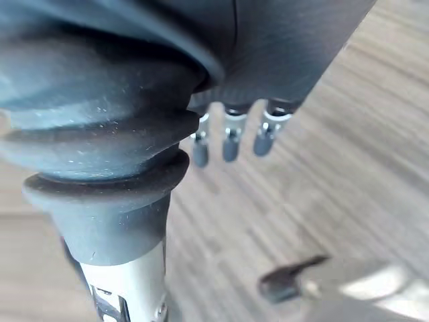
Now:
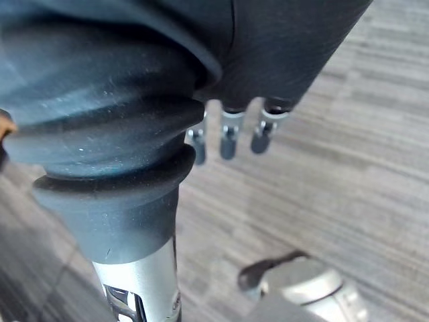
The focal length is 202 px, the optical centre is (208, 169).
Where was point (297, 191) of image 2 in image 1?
[352, 199]
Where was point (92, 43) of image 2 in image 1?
on the gripper
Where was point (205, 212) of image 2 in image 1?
[246, 185]
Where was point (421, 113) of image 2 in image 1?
out of view
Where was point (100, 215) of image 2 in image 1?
on the gripper
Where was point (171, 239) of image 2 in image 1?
on the gripper
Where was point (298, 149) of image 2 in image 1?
[371, 159]
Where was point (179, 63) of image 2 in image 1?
on the gripper
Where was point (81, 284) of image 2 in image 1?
hidden
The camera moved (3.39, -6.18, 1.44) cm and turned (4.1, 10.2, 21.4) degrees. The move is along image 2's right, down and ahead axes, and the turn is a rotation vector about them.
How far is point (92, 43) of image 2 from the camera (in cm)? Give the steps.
In image 1: it moves with the camera, so can't triangulate
Estimated depth ≈ 4.3 cm
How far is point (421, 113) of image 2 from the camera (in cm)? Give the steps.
In image 1: out of view, so can't triangulate
Estimated depth ≈ 47.6 cm
